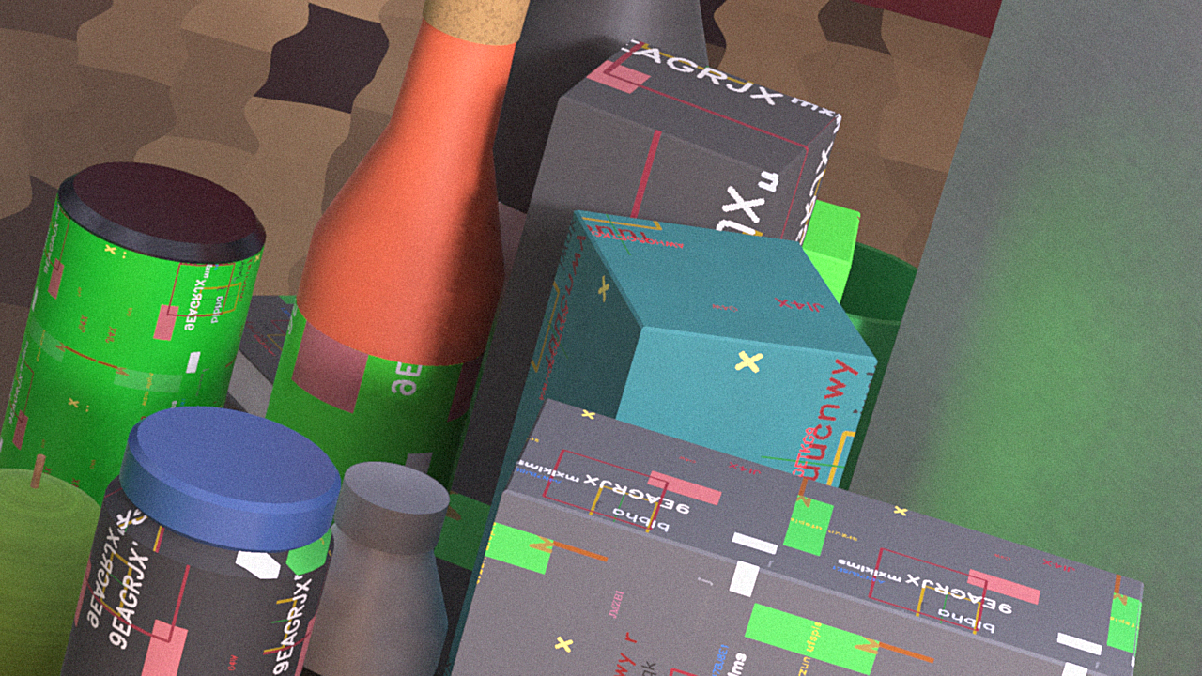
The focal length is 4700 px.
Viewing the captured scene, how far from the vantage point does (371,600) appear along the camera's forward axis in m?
1.301

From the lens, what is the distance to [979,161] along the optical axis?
1.469 metres

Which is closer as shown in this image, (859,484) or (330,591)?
(330,591)

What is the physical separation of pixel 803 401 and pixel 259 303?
1.394 ft

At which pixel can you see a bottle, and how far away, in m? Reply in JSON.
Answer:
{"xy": [382, 577], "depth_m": 1.301}

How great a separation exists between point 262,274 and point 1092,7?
16.85 inches

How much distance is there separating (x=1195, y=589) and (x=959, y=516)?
131mm

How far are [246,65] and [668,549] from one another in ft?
2.604

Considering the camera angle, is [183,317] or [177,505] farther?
[183,317]

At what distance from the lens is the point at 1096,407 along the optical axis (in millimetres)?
1403

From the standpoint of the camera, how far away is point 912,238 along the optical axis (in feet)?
6.385

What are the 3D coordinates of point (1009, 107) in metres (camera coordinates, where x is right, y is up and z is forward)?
(0.126, 0.071, 1.455)

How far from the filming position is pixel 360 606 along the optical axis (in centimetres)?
130.1

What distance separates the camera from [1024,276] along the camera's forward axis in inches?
56.79

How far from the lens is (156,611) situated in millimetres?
1242

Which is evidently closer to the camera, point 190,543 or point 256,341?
point 190,543

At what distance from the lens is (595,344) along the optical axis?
1.288m

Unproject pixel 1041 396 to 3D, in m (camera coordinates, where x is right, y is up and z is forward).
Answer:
(0.134, -0.018, 1.430)

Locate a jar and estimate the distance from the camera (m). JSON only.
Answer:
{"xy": [207, 550], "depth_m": 1.236}
